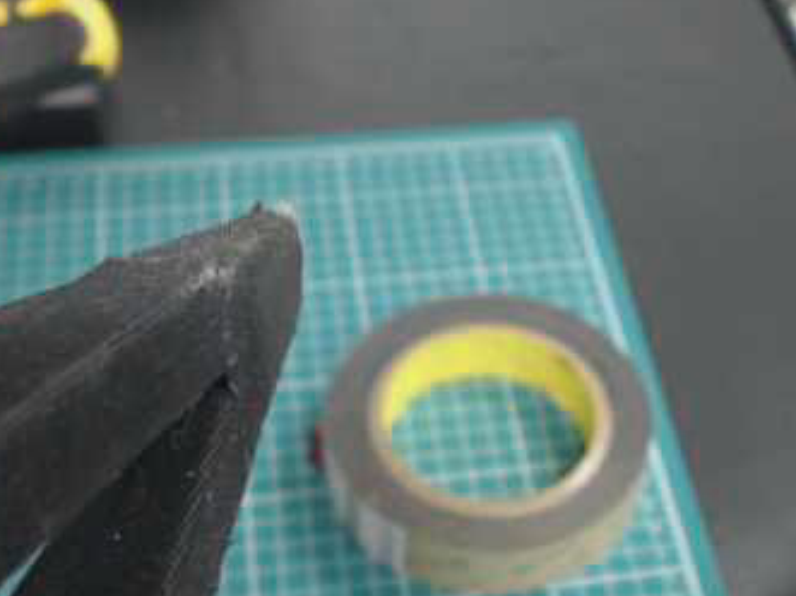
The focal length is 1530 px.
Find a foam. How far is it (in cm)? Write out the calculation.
Position in the image: (484, 527)
Opposite edges: (318, 445), (650, 445)
Span in pixels = 650 - 318 = 332 px
True span ≈ 11.6 cm
Distance from the camera = focal length * true span / span in pixels = 1530 * 11.6 / 332 = 53.5 cm
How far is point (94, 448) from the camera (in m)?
0.11
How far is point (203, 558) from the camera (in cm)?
13.4
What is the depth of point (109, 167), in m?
0.65
